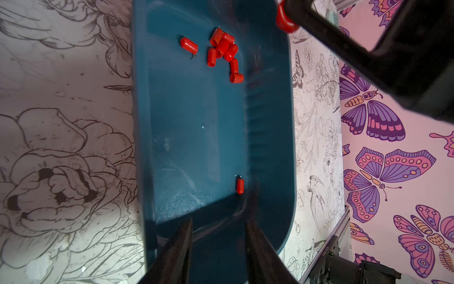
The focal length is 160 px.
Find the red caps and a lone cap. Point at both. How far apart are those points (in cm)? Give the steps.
Red caps: pixel (223, 46), depth ≈ 18.7 cm
Lone cap: pixel (240, 185), depth ≈ 20.5 cm
Offset in the image plane ≈ 15.9 cm
Depth offset = 20.5 - 18.7 = 1.8 cm
Total distance = √(offset in the image plane² + depth offset²) = √(15.9² + 1.8²) = 16.0 cm
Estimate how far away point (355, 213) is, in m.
0.604
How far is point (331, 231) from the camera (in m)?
0.476
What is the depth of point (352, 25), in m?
0.562
